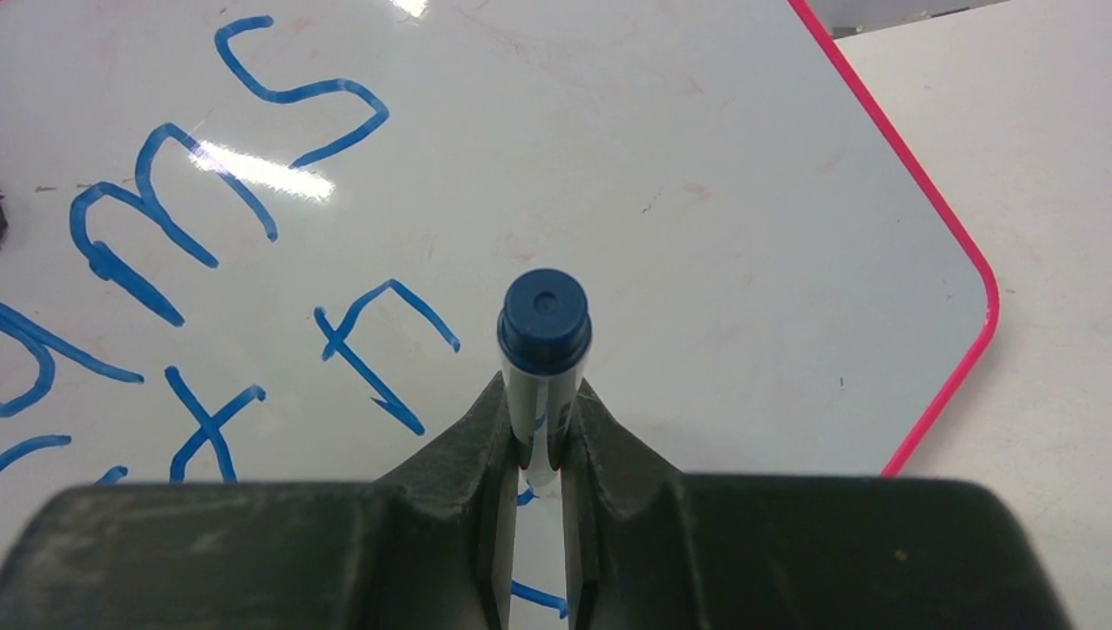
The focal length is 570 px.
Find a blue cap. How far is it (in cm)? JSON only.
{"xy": [542, 320], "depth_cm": 7.1}
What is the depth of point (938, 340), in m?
0.213
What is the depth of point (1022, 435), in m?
0.224
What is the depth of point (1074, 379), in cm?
23.0
